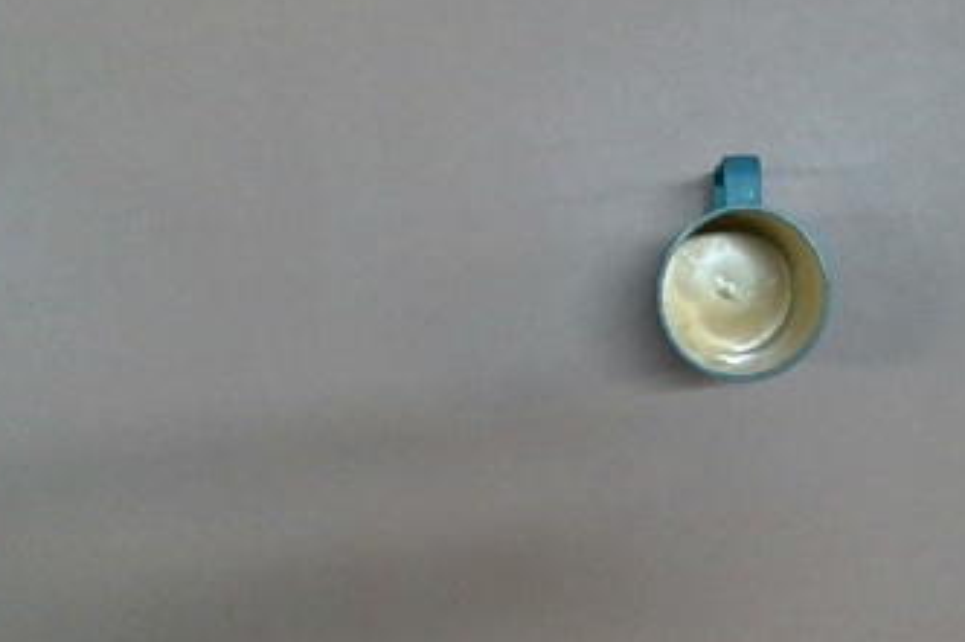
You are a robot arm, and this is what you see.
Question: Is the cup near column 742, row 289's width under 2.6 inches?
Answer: no

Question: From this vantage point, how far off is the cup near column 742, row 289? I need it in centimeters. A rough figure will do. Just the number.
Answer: 61

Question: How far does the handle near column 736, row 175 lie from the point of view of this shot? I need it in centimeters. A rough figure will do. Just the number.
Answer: 58

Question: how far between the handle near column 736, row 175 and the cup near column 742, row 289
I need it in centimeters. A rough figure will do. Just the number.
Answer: 6

